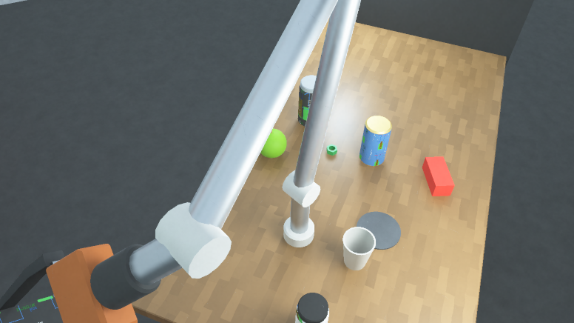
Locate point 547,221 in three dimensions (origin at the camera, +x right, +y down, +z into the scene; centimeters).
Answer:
(114.7, 26.6, 202.9)

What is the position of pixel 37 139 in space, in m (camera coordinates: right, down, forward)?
(-1.212, -0.107, 2.326)

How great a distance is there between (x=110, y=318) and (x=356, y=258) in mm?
558

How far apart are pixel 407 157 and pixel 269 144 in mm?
367

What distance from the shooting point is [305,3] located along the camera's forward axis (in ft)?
1.790

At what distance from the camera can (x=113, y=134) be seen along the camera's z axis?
235.8cm

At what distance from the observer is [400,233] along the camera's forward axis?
3.485ft

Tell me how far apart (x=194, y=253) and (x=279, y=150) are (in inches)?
29.56

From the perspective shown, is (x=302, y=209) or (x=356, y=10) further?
(x=302, y=209)

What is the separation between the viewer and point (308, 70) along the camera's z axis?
1.481 m

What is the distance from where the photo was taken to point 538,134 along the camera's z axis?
240.8cm

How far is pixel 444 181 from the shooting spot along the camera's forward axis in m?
1.123

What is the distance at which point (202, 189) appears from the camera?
480mm

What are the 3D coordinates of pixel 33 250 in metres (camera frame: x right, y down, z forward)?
(-1.004, 0.350, 1.908)

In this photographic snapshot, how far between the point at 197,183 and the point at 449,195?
50.79 inches

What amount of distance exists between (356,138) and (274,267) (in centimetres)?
45.1

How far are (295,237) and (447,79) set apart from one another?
0.787 meters

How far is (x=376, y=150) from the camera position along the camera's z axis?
3.806 feet

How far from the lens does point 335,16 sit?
70.1 centimetres
